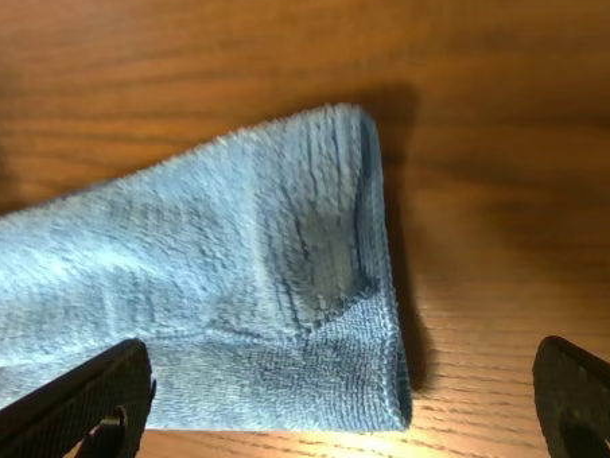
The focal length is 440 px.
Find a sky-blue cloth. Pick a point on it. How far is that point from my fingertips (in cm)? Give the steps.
Where the fingertips would meet: at (335, 374), depth: about 9.5 cm
Sky-blue cloth: at (213, 256), depth: about 15.9 cm
Forward = object depth - fingertip depth = 15.9 - 9.5 = 6.4 cm
Right of the fingertips: about -4.5 cm
Down from the fingertips: about -1.9 cm
Total distance = sqrt(forward^2 + right^2 + down^2) = sqrt(6.4^2 + (-4.5)^2 + (-1.9)^2) = 8.1 cm
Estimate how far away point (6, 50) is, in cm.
24.9
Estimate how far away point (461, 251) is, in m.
0.146
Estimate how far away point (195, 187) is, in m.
0.163
